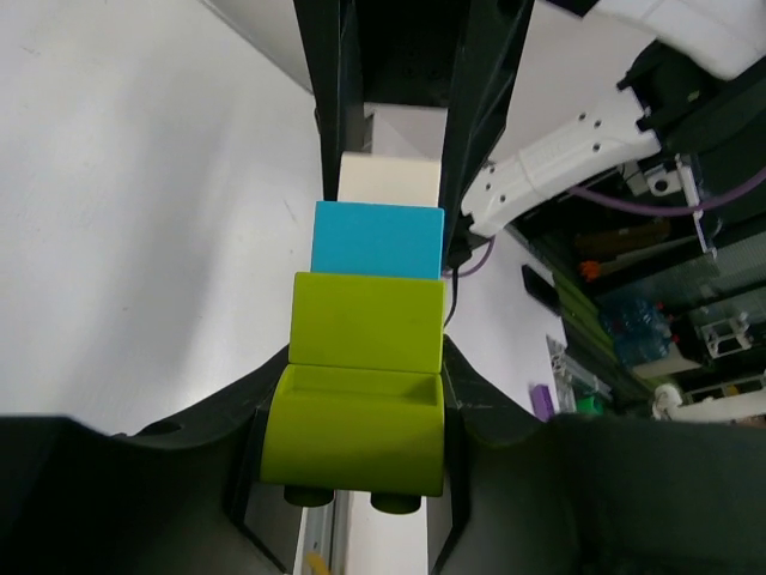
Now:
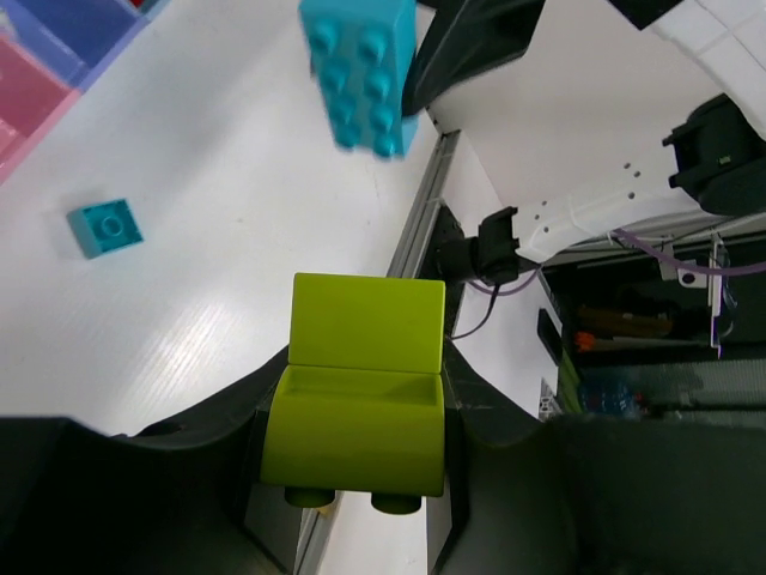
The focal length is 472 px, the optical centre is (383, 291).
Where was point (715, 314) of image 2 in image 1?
[697, 216]
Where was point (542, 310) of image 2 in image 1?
[525, 266]
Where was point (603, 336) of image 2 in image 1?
[606, 258]
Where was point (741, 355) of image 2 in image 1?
[747, 232]
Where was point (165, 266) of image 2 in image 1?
[34, 396]
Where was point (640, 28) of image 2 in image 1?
moved
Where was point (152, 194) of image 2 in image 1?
out of view
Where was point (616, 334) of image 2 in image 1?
[619, 252]
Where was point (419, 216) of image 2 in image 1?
hidden
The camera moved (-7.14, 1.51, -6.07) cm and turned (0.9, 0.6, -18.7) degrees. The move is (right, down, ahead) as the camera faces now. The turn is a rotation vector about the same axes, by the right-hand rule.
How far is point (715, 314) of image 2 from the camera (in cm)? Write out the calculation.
Same point in image 1: (697, 216)
Lens distortion: small
Corrected for the turn = (697, 216) rotated by (-0.9, -0.6, 18.7) degrees = (696, 327)
Parallax in x = 696 - 715 = -19 px
Pixels from centre = 696 - 383 = 313 px
Depth = (focal length × move right - pixels from centre × move ahead) / parallax = (472 × (-7.14) - 313 × (-6.07)) / (-19) = (-3370.08 - (-1899.91)) / (-19) = -1470.17 / (-19) = 77.4 cm
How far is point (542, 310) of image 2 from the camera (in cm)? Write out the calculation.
Same point in image 1: (525, 266)
Lens distortion: small
Corrected for the turn = (525, 266) rotated by (-0.9, -0.6, 18.7) degrees = (519, 319)
Parallax in x = 519 - 542 = -23 px
Pixels from centre = 519 - 383 = 136 px
Depth = (focal length × move right - pixels from centre × move ahead) / parallax = (472 × (-7.14) - 136 × (-6.07)) / (-23) = (-3370.08 - (-825.52)) / (-23) = -2544.56 / (-23) = 110.6 cm
